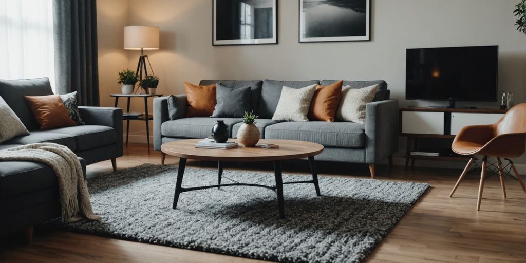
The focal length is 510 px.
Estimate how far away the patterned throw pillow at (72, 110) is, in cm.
467.2
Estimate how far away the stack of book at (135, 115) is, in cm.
598.0
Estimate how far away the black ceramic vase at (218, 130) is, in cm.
356.1
